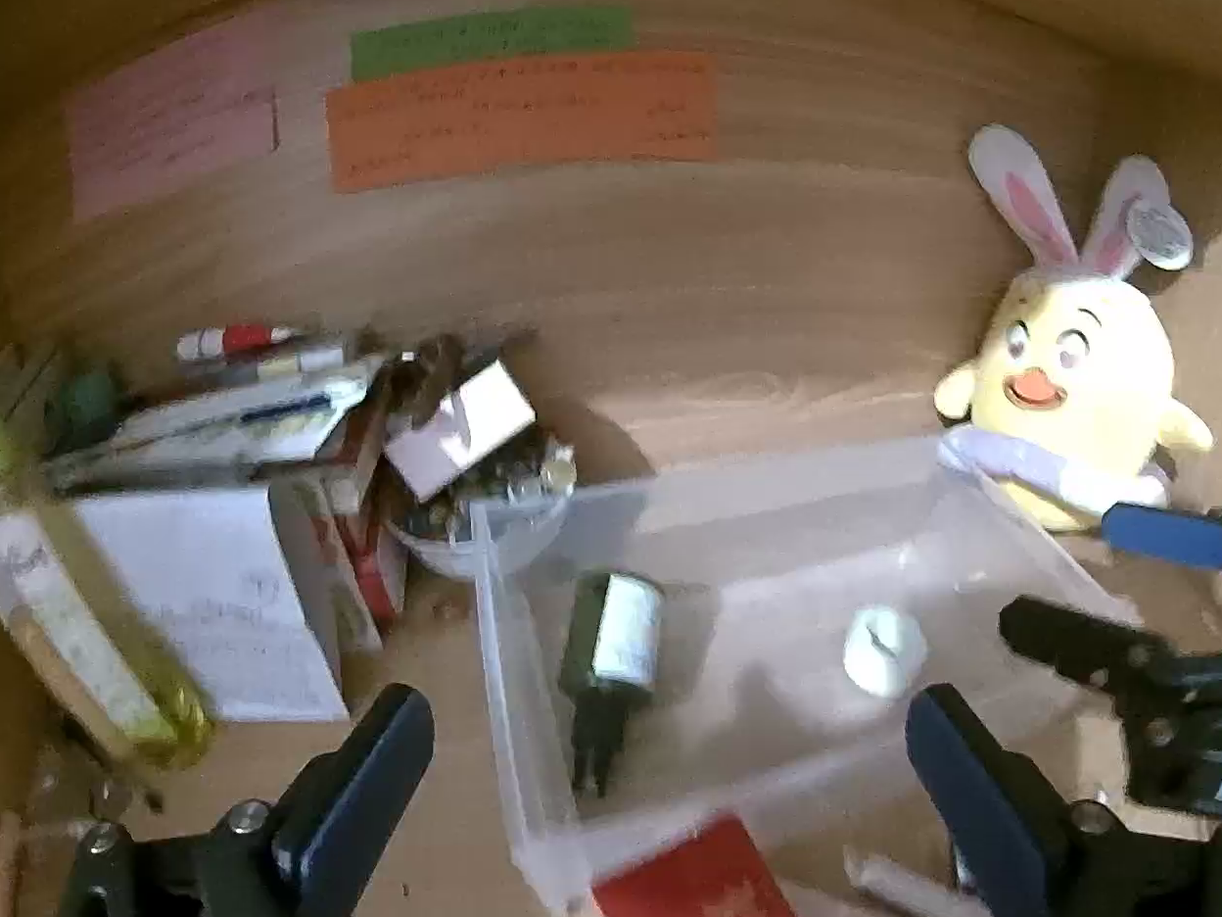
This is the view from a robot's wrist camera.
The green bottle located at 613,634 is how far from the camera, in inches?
9.5 inches
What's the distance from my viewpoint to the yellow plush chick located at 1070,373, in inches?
11.8 inches
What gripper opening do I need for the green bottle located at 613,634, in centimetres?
3.8 centimetres
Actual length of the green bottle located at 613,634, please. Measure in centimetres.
9.2 centimetres
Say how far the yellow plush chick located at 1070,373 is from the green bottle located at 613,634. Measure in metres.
0.305 metres
